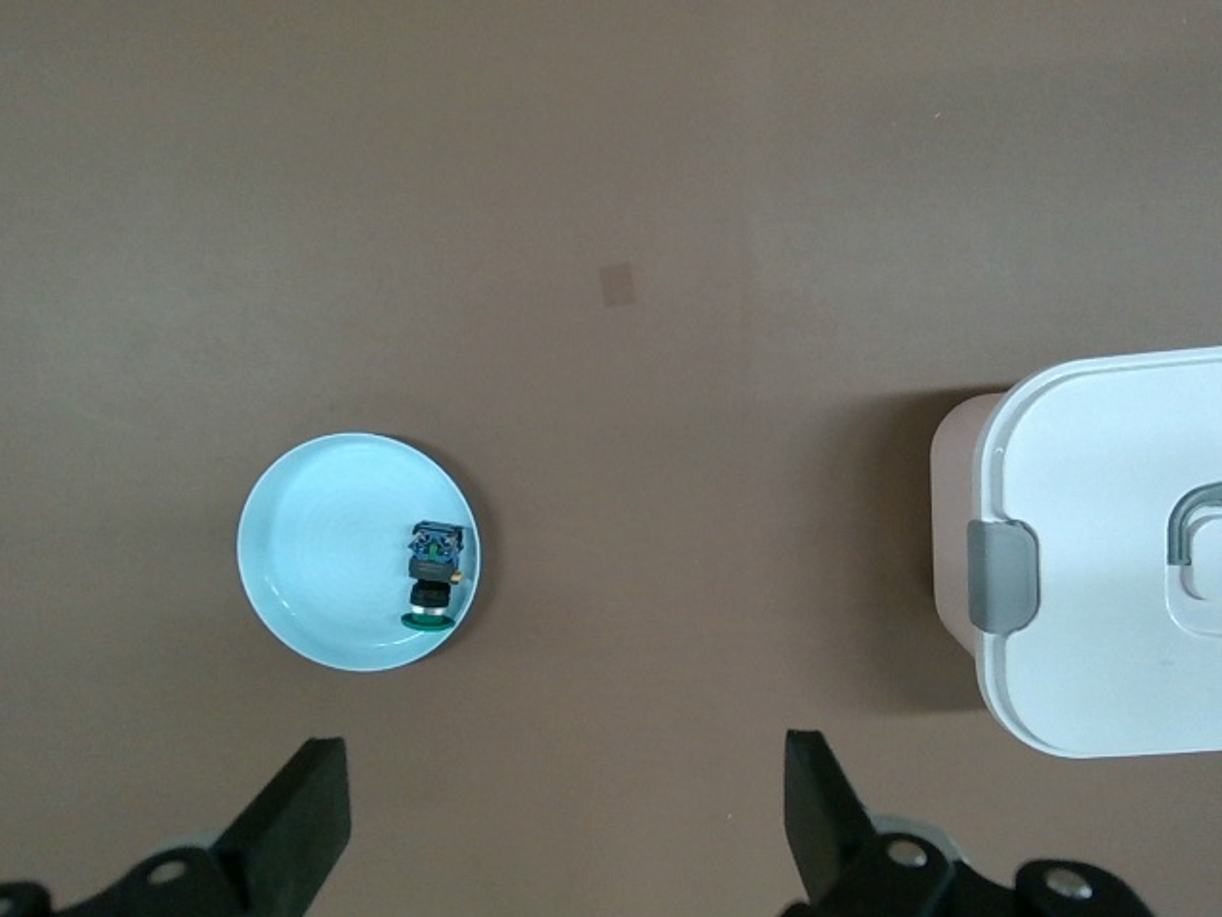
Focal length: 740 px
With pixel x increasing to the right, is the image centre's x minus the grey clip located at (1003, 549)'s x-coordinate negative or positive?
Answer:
negative
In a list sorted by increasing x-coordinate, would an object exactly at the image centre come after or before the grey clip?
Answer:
before
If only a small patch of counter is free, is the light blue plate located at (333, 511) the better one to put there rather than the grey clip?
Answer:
no
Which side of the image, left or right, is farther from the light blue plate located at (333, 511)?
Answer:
right
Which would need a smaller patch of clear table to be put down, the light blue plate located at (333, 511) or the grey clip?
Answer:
the grey clip
